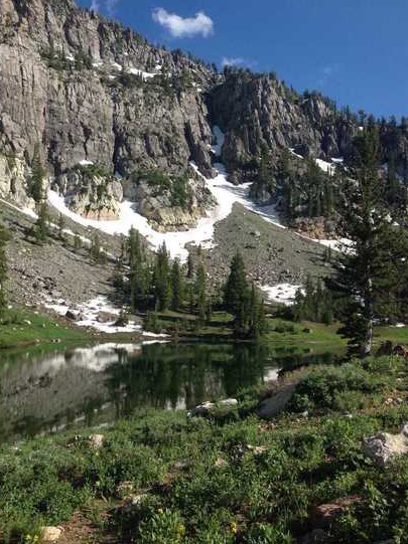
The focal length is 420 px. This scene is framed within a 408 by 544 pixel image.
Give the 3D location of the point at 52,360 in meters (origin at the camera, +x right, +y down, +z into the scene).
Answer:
(-20.41, 11.97, 56.21)

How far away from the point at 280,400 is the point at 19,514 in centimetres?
1074

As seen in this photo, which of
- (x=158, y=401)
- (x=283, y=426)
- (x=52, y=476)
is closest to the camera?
(x=52, y=476)

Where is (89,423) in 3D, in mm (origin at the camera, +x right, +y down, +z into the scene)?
(-7267, 9613, 26476)

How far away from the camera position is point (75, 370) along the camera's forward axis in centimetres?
4841

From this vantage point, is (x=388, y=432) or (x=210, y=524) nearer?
(x=210, y=524)

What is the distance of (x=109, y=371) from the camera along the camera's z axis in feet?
161

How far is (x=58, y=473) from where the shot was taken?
39.5ft

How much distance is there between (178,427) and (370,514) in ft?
38.6

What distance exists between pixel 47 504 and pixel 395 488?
24.6 feet

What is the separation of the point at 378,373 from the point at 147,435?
10691 millimetres

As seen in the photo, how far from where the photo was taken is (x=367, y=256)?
37313 millimetres

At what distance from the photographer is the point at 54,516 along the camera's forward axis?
9.18 meters

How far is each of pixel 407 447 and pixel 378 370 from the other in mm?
12524

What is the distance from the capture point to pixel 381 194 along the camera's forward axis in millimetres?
38749

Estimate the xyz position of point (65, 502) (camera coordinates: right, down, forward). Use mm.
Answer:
(-3218, 5372, 9798)

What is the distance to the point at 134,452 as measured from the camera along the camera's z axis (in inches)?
488

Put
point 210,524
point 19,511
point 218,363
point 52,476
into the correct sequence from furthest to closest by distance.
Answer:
point 218,363 → point 52,476 → point 19,511 → point 210,524

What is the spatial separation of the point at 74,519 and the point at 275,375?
38803 mm

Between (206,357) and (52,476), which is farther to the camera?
(206,357)

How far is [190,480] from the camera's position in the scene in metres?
9.73

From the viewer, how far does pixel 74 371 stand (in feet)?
156

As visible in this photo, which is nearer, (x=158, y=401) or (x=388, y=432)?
(x=388, y=432)
